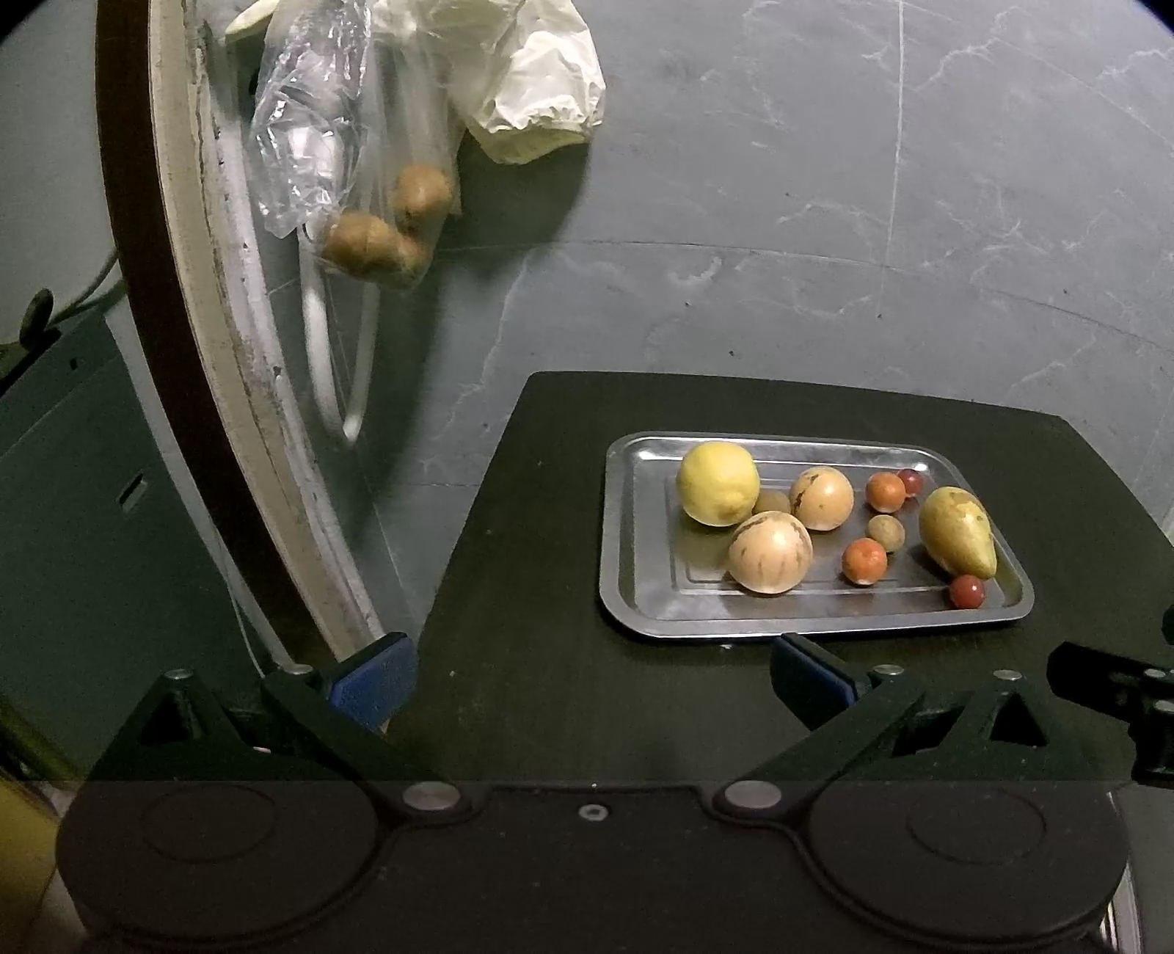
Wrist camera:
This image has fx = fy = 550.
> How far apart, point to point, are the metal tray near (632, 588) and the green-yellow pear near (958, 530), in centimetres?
They're about 21.1 cm apart.
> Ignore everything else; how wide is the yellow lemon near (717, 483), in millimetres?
Looks like 53 mm.
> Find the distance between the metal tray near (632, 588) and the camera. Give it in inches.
It's roughly 12.0 in from the lens.
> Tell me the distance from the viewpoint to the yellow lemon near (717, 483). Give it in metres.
0.324 m, roughly.
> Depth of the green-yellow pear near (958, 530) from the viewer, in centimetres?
Estimated at 28.4 cm.
